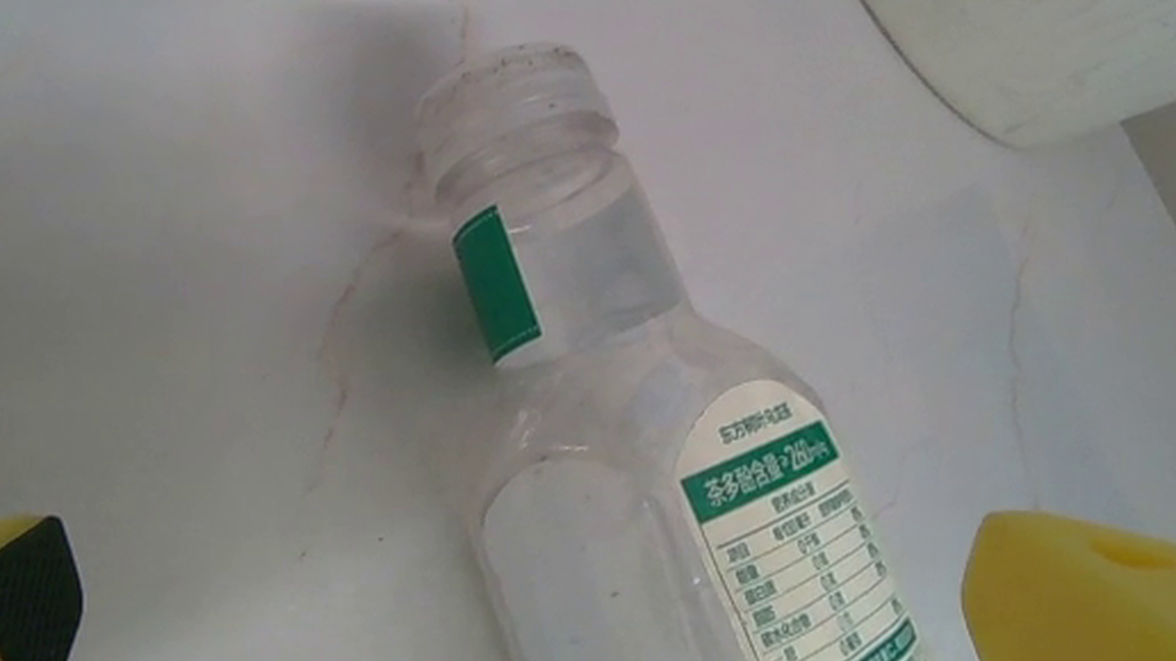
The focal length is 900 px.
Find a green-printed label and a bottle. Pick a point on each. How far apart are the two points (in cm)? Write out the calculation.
Green-printed label: at (732, 484), depth: about 14.3 cm
Bottle: at (696, 598), depth: about 13.7 cm
Offset in the image plane: about 1.7 cm
Depth offset = 14.3 - 13.7 = 0.6 cm
Distance = sqrt(offset in the image plane^2 + depth offset^2) = sqrt(1.7^2 + 0.6^2) = 1.8 cm
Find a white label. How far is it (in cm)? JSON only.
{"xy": [828, 637], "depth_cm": 13.8}
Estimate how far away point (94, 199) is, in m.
0.162
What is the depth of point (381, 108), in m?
0.209
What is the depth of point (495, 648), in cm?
17.3
